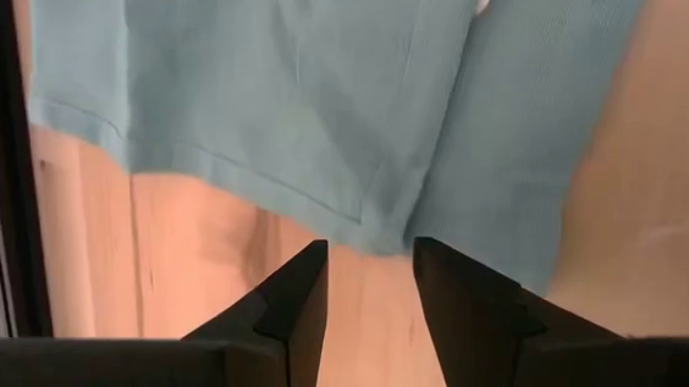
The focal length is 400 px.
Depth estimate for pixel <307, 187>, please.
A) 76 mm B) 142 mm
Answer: B)
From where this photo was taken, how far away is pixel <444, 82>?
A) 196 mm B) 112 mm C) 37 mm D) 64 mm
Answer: B)
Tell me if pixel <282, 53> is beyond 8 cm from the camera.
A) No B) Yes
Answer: B)
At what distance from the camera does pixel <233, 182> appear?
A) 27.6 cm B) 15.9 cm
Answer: B)
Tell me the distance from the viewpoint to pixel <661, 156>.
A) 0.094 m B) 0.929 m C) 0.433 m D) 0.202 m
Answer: A)
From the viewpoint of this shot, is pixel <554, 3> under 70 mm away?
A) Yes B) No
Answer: B)
